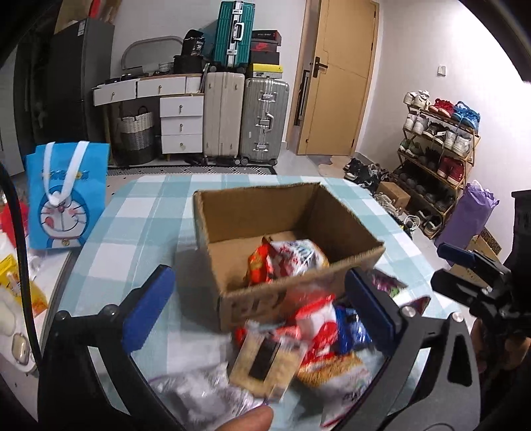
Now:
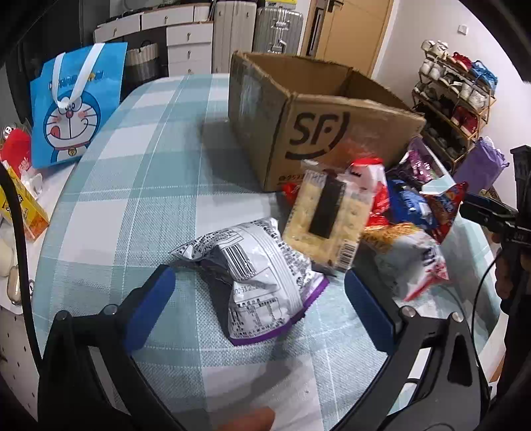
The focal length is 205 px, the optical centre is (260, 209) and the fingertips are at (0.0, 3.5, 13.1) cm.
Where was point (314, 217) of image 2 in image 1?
[252, 367]
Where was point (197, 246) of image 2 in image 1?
[164, 386]
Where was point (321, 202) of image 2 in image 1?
[257, 358]
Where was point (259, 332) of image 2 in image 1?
out of view
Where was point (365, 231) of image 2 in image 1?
[299, 373]
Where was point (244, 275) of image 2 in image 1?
[194, 409]
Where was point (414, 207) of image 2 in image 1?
[360, 338]
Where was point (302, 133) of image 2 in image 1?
[241, 309]
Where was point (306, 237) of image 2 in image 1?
[246, 378]
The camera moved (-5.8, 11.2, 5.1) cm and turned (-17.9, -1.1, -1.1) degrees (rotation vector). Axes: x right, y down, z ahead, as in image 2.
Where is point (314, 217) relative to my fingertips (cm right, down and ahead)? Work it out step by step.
In image 1: (252, 367)
Lens distortion: too large to triangulate
Depth: about 18.6 cm
Right of the camera: about 5.1 cm
Down from the camera: about 0.7 cm
From the fingertips = (right, down, depth) - fingertips = (5.1, 0.7, 18.6) - (0.0, 3.5, 13.1) = (5.1, -2.8, 5.5) cm
Is that point where the fingertips would close? no
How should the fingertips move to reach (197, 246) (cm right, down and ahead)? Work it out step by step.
In image 1: (164, 386)
Lens distortion: too large to triangulate
Depth: about 15.4 cm
Right of the camera: about -4.9 cm
Down from the camera: about 2.9 cm
From the fingertips = (right, down, depth) - fingertips = (-4.9, 2.9, 15.4) - (0.0, 3.5, 13.1) = (-4.9, -0.6, 2.3) cm
Is that point where the fingertips would close? no
